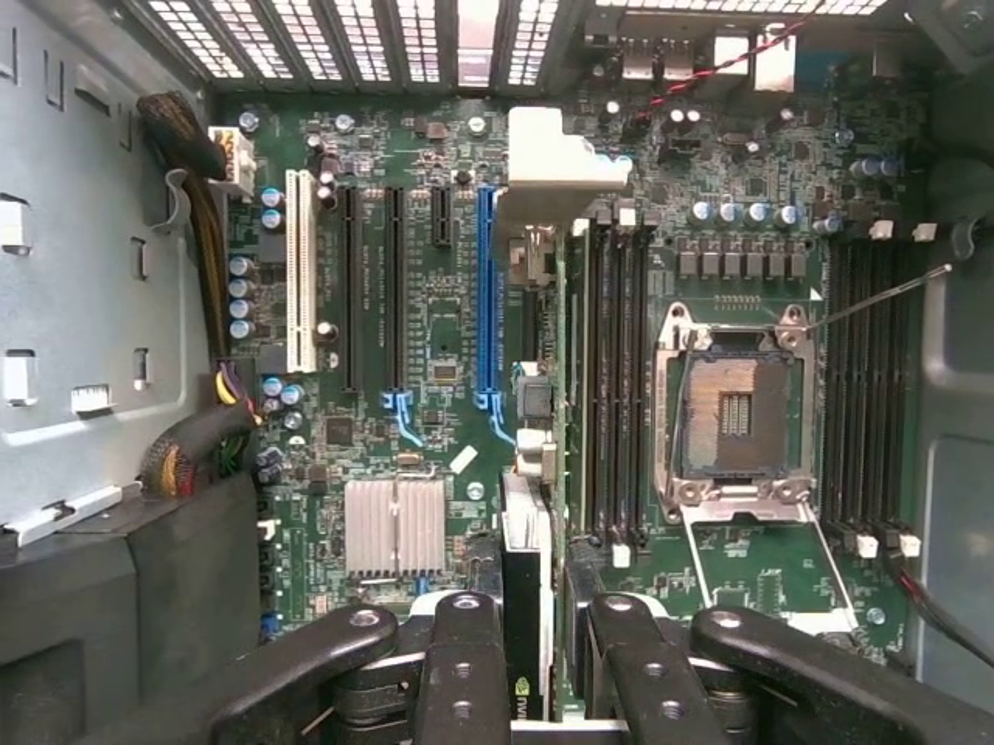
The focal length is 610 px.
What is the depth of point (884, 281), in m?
0.283
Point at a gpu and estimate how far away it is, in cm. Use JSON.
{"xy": [525, 623], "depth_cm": 12.8}
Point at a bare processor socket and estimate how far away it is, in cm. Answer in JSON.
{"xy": [735, 408], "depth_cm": 28.5}
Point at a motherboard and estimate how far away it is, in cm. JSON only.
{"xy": [451, 373], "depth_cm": 27.5}
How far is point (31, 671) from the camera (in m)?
0.145
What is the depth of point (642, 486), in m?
0.284
